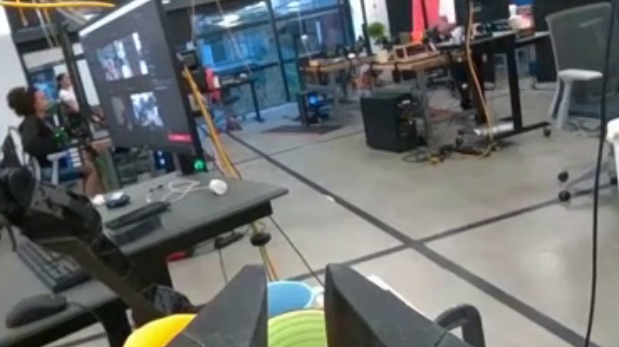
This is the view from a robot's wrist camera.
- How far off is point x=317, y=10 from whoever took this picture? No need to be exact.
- 608cm or so.
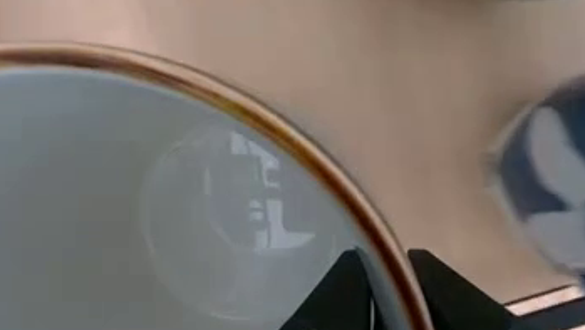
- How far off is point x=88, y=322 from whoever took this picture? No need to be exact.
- 16cm or so.
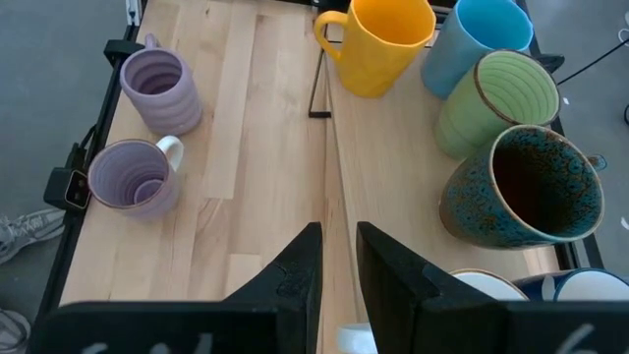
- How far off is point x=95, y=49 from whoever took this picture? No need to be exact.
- 146cm or so.
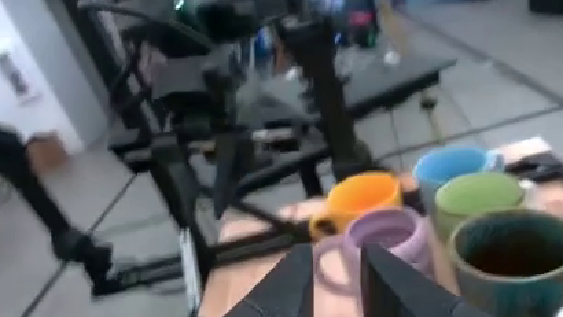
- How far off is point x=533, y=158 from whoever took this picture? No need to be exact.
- 86cm or so.
